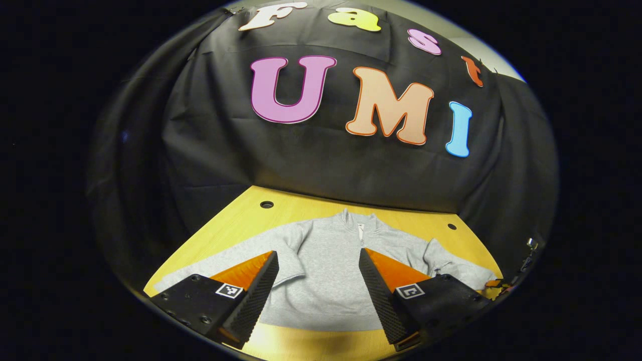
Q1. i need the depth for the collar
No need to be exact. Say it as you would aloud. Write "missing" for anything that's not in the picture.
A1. Fifty-five centimetres.

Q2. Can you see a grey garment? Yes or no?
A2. Yes.

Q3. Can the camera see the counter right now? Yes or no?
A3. Yes.

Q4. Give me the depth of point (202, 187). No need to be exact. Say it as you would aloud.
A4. Sixty-one centimetres.

